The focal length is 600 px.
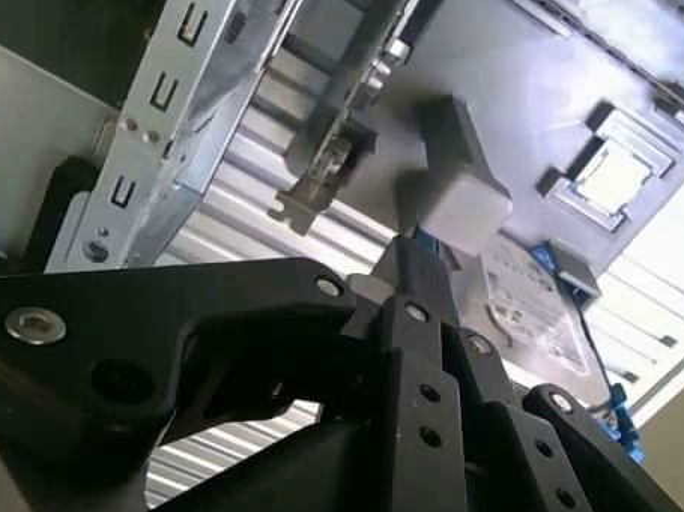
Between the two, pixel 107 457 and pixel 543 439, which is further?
pixel 543 439

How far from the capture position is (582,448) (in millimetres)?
101

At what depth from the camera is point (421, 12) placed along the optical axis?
0.252m

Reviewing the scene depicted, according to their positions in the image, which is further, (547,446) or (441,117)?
(441,117)

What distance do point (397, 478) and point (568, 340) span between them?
0.840 ft

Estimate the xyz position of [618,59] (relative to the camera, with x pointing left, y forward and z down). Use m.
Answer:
(-0.151, 0.317, -0.108)

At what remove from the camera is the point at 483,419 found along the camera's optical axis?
0.098 metres

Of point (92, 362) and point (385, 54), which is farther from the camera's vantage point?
point (385, 54)

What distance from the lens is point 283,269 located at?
0.365ft

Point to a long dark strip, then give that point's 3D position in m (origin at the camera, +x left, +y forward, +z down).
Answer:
(364, 77), at (-0.010, 0.267, -0.079)

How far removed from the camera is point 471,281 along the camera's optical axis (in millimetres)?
294

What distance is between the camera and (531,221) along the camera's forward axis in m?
0.369

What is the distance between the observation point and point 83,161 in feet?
0.696

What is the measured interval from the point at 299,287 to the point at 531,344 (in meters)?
0.197

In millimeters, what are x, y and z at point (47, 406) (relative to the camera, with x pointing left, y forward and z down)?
(31, 65, 16)

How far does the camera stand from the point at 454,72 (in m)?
0.330

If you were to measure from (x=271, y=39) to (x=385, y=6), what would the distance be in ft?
0.254
